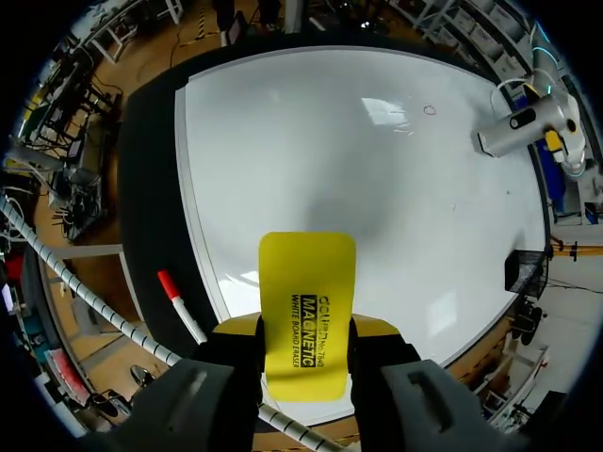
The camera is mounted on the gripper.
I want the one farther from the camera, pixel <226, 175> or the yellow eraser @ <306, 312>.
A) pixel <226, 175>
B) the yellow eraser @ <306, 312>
A) pixel <226, 175>
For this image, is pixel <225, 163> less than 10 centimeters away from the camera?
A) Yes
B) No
B) No
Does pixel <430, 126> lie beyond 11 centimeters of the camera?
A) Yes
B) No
A) Yes
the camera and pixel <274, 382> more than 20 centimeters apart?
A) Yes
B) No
B) No
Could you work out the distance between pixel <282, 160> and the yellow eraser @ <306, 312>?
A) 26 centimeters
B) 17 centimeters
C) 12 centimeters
B) 17 centimeters
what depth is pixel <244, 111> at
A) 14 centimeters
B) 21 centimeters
B) 21 centimeters
